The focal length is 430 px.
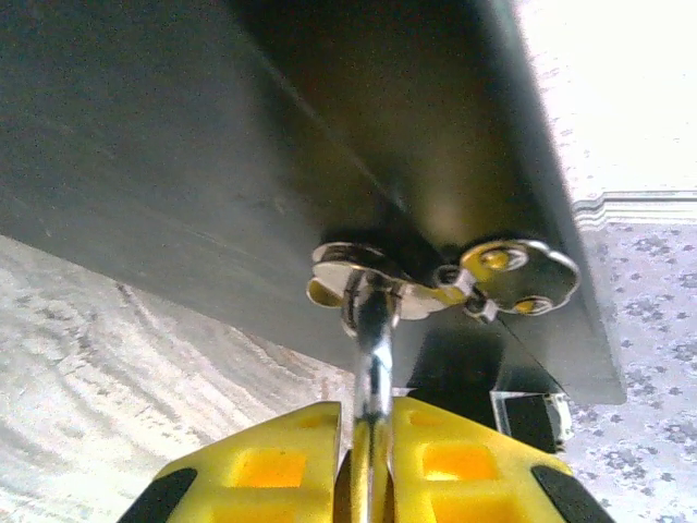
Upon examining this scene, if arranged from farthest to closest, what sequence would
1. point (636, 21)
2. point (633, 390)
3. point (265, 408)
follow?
point (633, 390) → point (636, 21) → point (265, 408)

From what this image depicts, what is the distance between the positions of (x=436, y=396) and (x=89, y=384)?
118mm

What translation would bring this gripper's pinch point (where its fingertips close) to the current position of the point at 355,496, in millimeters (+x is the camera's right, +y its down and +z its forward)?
(-1, -2, -33)

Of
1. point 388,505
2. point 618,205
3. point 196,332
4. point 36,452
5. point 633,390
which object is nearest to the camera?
point 388,505

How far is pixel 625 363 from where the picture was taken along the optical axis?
62.1cm

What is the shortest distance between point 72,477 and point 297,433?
92 mm

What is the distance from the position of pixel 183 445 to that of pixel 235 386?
0.091 feet

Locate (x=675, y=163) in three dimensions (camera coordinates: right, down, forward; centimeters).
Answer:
(48.2, -14.3, 61.7)

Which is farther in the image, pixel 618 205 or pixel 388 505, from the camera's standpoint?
pixel 618 205

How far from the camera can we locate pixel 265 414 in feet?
0.61

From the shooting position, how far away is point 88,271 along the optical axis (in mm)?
121

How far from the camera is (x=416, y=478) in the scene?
60mm

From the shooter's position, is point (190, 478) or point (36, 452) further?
point (36, 452)

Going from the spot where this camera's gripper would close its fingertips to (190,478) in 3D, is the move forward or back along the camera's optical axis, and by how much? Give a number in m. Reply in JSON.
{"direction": "back", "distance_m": 0.033}

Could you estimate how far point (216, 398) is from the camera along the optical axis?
162 mm

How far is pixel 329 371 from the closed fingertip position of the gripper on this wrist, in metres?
0.13

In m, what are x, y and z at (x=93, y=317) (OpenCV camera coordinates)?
(-0.074, 0.016, 0.123)

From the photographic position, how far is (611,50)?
1.663 feet

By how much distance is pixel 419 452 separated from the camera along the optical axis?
0.218ft

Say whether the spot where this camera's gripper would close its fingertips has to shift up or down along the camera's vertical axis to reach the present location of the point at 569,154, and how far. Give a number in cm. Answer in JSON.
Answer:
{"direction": "up", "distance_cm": 20.3}

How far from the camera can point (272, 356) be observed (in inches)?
7.30

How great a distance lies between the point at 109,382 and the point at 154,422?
23 mm

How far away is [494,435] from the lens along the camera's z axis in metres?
0.07

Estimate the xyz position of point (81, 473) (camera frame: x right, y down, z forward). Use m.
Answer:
(-0.078, 0.062, 0.124)

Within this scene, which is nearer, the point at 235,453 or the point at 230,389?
the point at 235,453

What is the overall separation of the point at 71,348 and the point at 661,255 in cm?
80.9

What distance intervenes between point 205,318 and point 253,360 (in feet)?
0.10
